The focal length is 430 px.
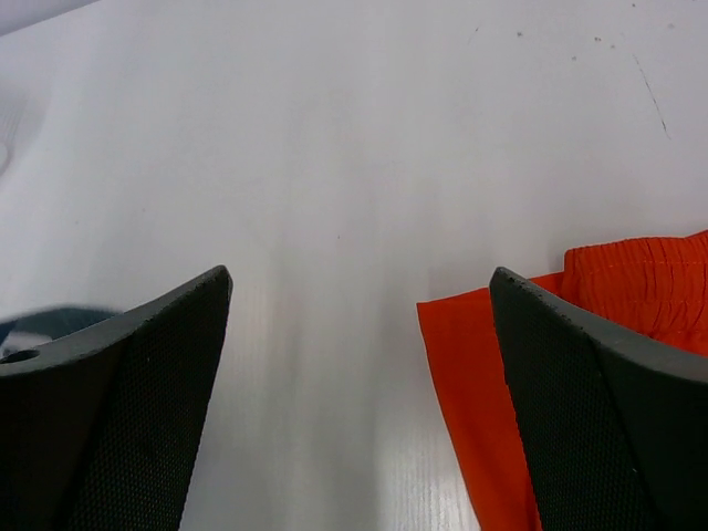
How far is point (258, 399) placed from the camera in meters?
0.301

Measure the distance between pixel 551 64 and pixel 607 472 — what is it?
1.156 ft

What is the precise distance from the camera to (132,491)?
0.272ft

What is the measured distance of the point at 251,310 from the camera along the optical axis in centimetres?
33.1

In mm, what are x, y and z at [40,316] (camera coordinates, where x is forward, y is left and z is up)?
(392, 283, -58)

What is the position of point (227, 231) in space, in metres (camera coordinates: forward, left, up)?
(0.374, 0.108, 0.019)

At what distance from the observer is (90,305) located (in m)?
0.381

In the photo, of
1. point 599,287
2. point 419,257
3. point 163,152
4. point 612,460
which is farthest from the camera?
point 163,152

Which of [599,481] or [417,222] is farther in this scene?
[417,222]

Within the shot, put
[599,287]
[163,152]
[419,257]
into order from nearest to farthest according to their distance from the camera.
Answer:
[599,287], [419,257], [163,152]

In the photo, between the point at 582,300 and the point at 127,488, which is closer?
the point at 127,488

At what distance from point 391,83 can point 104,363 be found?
0.369 m

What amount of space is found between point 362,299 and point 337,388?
0.209ft

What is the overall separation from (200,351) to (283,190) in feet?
0.899

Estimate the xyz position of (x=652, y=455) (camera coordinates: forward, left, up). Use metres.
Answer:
(0.064, -0.045, -0.031)

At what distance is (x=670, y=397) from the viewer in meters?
0.060

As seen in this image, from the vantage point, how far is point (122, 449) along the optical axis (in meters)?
0.080

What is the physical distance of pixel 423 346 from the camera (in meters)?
0.282

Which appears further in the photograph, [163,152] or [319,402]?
[163,152]

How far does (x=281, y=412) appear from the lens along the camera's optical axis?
0.293 meters

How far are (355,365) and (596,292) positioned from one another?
0.500 ft

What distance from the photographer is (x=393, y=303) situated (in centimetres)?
30.3

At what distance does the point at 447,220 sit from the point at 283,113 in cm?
20.1
